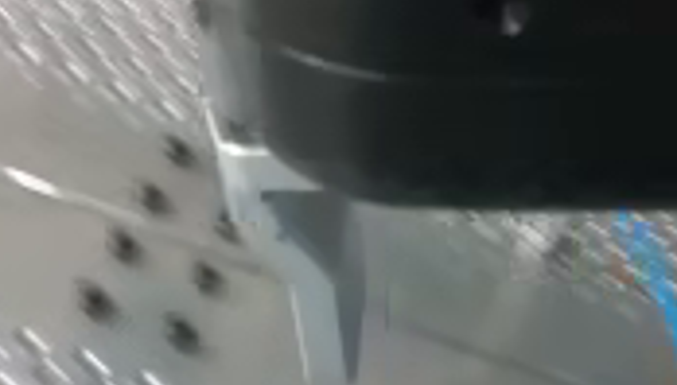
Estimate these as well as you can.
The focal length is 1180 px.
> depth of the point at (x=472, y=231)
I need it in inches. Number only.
20.1
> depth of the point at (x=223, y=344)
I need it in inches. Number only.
16.8
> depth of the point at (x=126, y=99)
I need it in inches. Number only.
20.3
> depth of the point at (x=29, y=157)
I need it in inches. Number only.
18.6
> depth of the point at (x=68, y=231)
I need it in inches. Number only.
17.7
